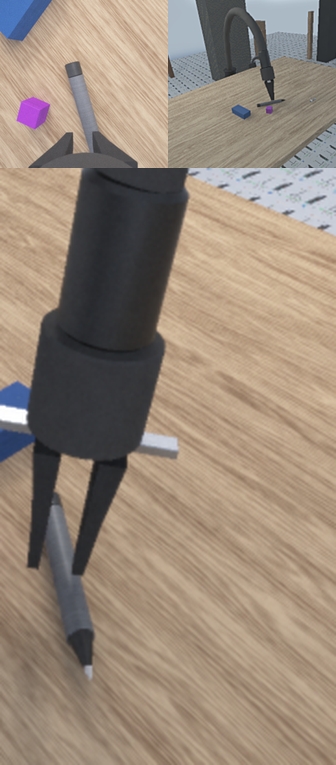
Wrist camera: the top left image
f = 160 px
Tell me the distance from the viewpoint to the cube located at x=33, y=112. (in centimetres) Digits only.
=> 17.8
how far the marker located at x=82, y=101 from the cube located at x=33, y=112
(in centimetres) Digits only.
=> 5.5
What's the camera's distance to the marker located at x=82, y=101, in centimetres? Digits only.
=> 17.0
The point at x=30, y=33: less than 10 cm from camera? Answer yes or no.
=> no
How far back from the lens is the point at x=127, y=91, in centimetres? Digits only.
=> 17.2
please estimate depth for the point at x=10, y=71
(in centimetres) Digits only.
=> 20.6
